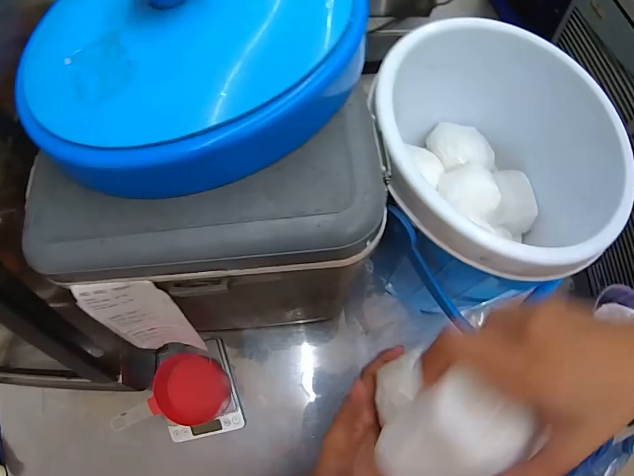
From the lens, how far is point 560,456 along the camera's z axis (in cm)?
13.7

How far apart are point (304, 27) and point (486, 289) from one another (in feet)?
0.960

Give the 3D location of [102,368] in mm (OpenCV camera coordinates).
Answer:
(-223, 137, 364)

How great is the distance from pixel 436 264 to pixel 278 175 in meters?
0.174

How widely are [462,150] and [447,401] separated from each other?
37.2 cm

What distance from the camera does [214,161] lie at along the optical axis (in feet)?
0.695

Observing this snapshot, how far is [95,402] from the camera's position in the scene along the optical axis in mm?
484

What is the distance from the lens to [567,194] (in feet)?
1.325

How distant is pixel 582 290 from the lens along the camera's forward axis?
57.9cm

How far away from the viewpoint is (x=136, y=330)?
12.33 inches

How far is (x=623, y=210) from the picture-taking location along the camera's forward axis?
0.900 feet

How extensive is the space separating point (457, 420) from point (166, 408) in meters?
0.401

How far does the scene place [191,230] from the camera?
216mm

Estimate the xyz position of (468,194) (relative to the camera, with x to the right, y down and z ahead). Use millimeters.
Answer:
(170, -48, 431)

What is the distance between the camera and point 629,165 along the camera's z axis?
0.947 ft

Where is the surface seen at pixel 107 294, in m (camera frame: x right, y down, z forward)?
(-0.141, 0.039, 0.246)
